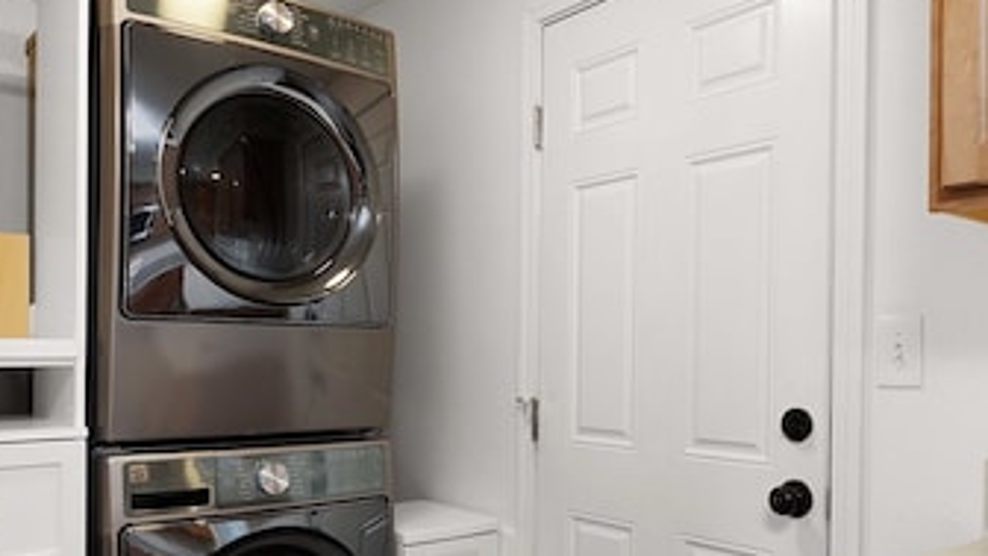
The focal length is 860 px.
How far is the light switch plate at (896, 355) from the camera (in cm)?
157.9
